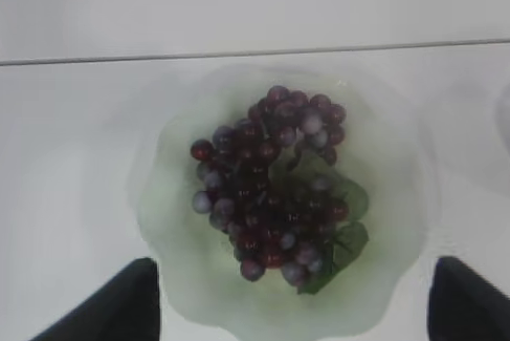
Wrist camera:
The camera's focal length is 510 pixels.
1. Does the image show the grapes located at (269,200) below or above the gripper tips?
above
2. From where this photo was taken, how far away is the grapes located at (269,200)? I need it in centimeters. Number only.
39.1
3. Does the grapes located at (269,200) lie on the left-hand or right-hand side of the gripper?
left
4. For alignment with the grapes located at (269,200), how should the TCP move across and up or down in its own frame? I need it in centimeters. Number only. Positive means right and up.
(-1.6, -9.9)
